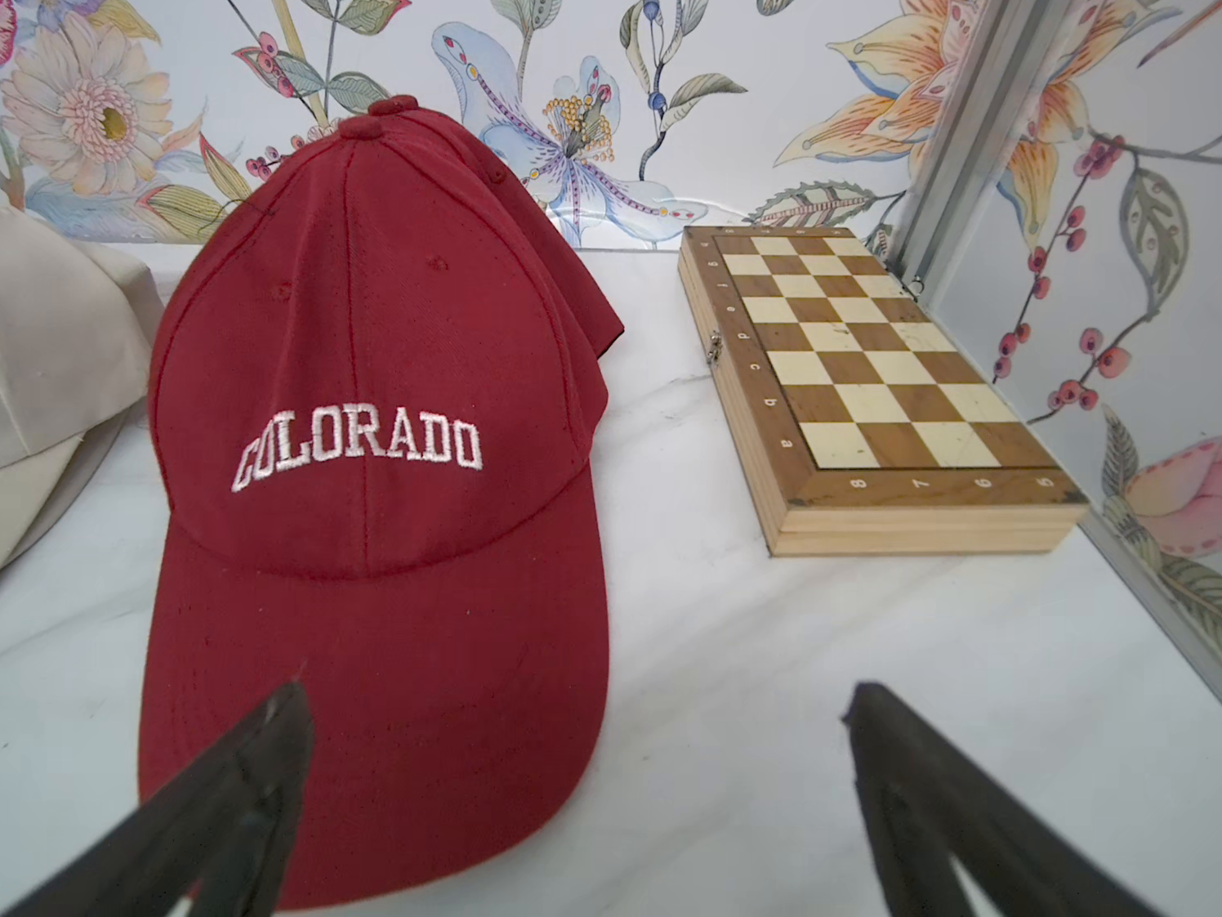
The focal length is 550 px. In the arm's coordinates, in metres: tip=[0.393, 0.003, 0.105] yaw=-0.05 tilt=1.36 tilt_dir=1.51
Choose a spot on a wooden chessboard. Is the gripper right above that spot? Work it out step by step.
Wooden chessboard: at (886, 452)
Going straight down, the gripper lands at: (570, 880)
Gap right in the picture ~ 0.133 m
Gap up in the picture ~ 0.129 m
Picture right, in the arm's axes = (cos(yaw), sin(yaw)) = (cos(-0.05), sin(-0.05)) = (0.999, -0.050)
Picture up, in the arm's axes = (-sin(yaw), cos(yaw)) = (0.050, 0.999)
Move = gap right * picture right + gap up * picture up = 0.133 * (0.999, -0.050) + 0.129 * (0.050, 0.999) = (0.139, 0.122) m
New position = tip + move = (0.393, 0.003) + (0.139, 0.122) = (0.532, 0.125) m
Distance to move = sqrt(0.139**2 + 0.122**2) = 0.185 m
Lined up (within 0.02 m)? 0.185 >= 0.02, so no
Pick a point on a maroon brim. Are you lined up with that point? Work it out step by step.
Maroon brim: at (445, 659)
Going straight down, the gripper lands at: (570, 880)
Gap right in the picture ~ -0.040 m
Gap up in the picture ~ 0.046 m
Picture right, in the arm's axes = (cos(yaw), sin(yaw)) = (cos(-0.05), sin(-0.05)) = (0.999, -0.050)
Picture up, in the arm's axes = (-sin(yaw), cos(yaw)) = (0.050, 0.999)
Move = gap right * picture right + gap up * picture up = -0.040 * (0.999, -0.050) + 0.046 * (0.050, 0.999) = (-0.038, 0.048) m
New position = tip + move = (0.393, 0.003) + (-0.038, 0.048) = (0.355, 0.051) m
Distance to move = sqrt((-0.038)**2 + 0.048**2) = 0.061 m
Lined up (within 0.02 m)? 0.061 >= 0.02, so no
